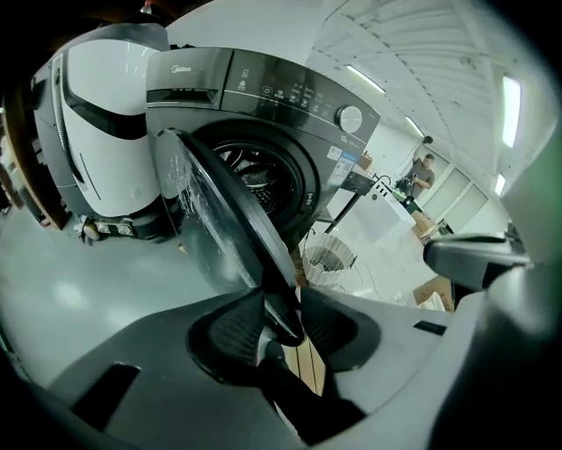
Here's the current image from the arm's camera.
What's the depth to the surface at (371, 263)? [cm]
About 167.2 cm
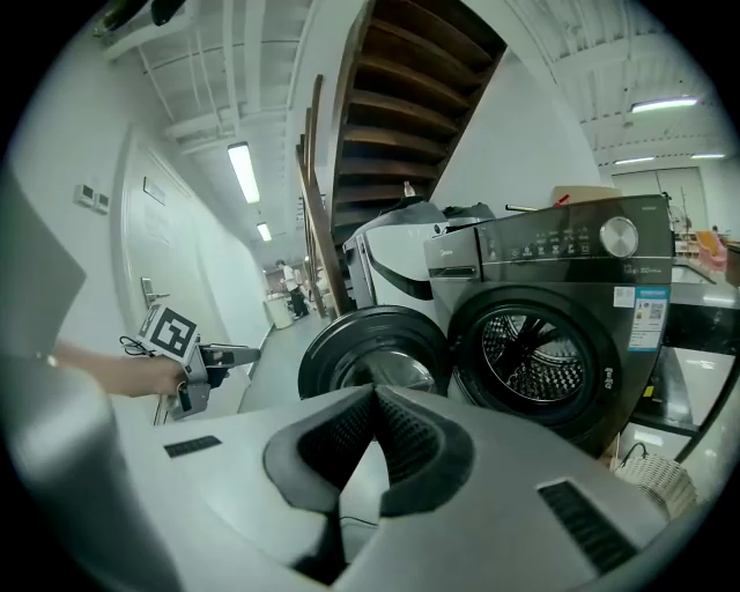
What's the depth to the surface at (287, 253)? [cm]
About 429.7 cm
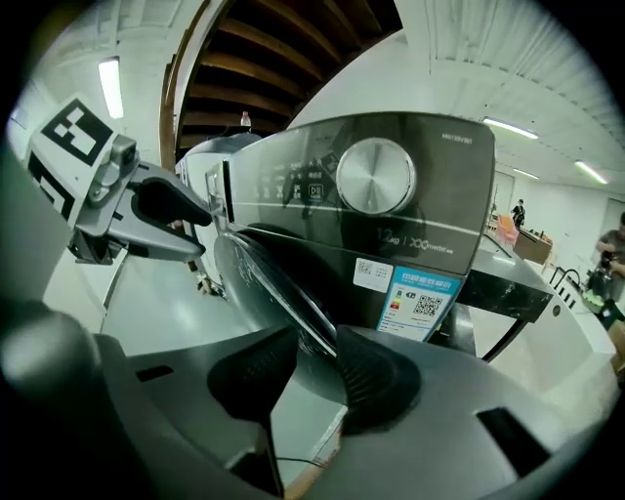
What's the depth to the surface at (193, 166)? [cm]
About 60.2 cm
